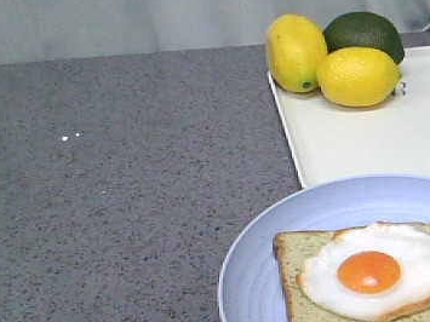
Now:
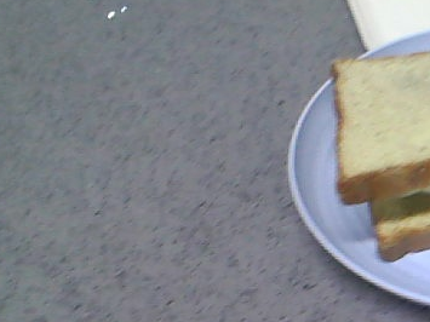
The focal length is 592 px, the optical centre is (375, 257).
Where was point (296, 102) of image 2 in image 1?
[230, 229]
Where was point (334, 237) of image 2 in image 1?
out of view
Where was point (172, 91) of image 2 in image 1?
[113, 212]
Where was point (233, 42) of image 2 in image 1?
[177, 173]
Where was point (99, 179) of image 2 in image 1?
[28, 289]
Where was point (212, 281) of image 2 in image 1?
out of view
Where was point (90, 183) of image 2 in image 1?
[17, 292]
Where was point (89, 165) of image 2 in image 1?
[19, 275]
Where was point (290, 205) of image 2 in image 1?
out of view
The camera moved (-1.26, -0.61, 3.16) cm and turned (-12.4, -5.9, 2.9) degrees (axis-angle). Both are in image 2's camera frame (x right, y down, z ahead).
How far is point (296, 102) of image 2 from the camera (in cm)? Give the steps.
Match in image 1: (230, 229)
Lens distortion: small
Corrected for the turn = (230, 229) rotated by (12.4, 5.9, -2.9) degrees = (285, 105)
Shift in x = 285 - 296 = -11 px
Pixels from centre = 285 - 375 = -90 px
Depth = (focal length × move right - pixels from centre × move ahead) / shift = (592 × (-1.26) - (-90) × 3.16) / (-11) = (-745.92 - (-284.4)) / (-11) = -461.52 / (-11) = 42.0 cm
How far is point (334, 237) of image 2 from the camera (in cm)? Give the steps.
Match in image 1: out of view, so can't triangulate
Depth by eye ≈ 32.3 cm
